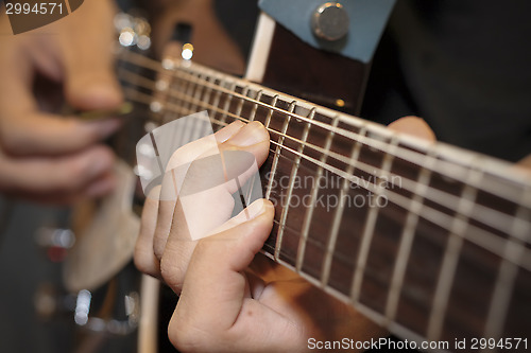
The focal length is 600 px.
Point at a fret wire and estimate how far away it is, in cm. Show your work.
Position in the image: (451, 259)
Endpoints: (432, 339), (475, 170)
Size in the image = √((475 - 432)² + (339 - 170)²) = 174 px
Physical size ≈ 4.6 cm
Depth = focal length · physical size / size in the image = 600 · 4.6 / 174 = 15.9 cm
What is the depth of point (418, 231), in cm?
16.3
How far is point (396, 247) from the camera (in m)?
0.167
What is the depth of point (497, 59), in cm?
22.9
